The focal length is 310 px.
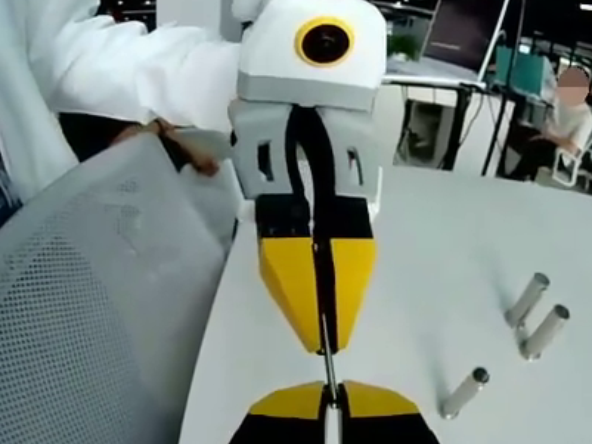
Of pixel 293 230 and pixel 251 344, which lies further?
pixel 251 344

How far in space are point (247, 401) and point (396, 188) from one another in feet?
1.30

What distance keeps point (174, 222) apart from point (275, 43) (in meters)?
0.22

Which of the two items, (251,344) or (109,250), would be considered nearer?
(109,250)

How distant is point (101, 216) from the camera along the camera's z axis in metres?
0.22

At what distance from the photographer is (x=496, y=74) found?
4.664 feet

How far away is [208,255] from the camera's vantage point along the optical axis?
33.0 centimetres

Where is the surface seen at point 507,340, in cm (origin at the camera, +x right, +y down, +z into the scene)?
(20.8, 11.4, 24.3)

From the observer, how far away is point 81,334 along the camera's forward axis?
0.570ft

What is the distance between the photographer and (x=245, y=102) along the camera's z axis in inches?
6.27

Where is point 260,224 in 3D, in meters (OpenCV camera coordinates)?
(-0.014, 0.001, 0.125)

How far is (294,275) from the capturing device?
0.12 metres

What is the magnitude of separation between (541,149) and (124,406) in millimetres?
2411

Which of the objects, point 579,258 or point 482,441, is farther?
point 579,258

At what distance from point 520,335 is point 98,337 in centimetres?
38.1

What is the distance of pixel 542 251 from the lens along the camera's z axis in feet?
1.17

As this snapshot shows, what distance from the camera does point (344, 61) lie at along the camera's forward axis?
0.442 ft

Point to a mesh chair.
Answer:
(49, 372)
